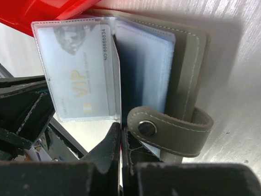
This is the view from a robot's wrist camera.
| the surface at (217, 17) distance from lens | 0.102 meters |
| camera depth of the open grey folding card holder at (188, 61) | 0.106 meters |
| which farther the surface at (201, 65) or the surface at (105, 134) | The surface at (105, 134) |
